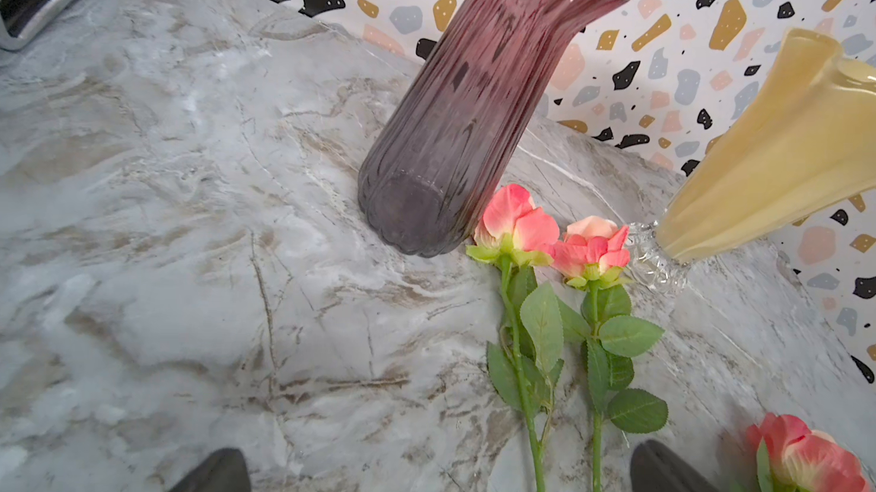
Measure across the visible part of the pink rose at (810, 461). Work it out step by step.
Actual size: about 4.7 cm
Edge pixels: (796, 486), (827, 434)
Size in pixels = sqrt((827 - 796)^2 + (486 - 434)^2) = 61 px
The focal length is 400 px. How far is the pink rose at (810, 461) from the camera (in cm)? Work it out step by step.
Distance = focal length * actual size / size in pixels = 400 * 4.7 / 61 = 30.8 cm
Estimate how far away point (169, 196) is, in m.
0.258
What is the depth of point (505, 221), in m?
0.324
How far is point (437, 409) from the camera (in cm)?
25.6
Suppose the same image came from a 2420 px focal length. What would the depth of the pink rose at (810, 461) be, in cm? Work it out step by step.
Distance = focal length * actual size / size in pixels = 2420 * 4.7 / 61 = 186.5 cm
